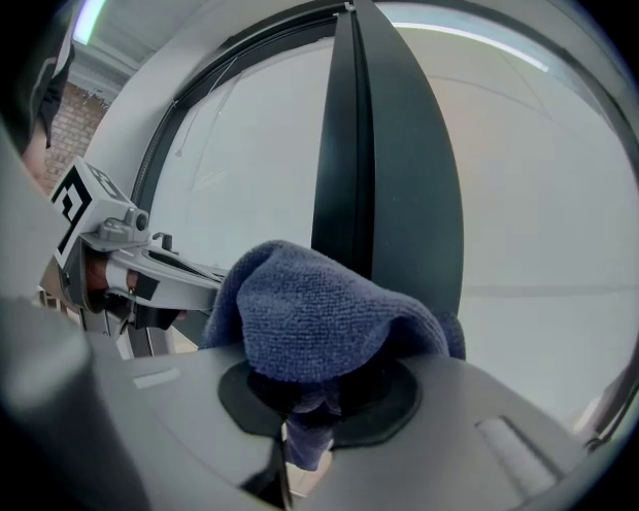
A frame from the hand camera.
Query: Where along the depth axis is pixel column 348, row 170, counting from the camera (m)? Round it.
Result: 0.11 m
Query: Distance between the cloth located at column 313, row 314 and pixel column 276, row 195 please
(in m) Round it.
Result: 0.22 m
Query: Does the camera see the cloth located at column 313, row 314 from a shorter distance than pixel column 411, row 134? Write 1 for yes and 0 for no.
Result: 1
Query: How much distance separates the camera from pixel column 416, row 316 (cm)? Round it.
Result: 6 cm
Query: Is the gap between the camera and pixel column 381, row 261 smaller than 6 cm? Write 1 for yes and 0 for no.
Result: 0
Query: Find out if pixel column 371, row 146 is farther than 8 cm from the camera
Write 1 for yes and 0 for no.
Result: 1
